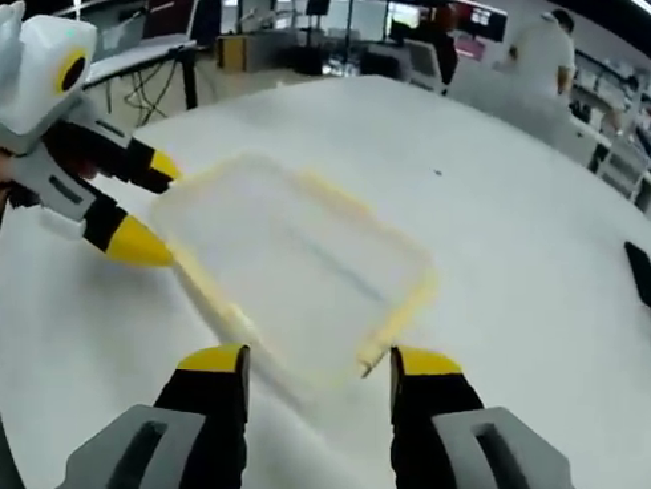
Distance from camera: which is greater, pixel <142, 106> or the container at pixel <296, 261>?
pixel <142, 106>
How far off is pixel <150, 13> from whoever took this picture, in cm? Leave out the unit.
48.9
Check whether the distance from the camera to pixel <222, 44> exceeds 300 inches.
No.
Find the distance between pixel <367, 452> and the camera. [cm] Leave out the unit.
13.2
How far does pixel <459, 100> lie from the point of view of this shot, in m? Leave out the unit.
0.819
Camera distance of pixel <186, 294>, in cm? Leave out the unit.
20.0
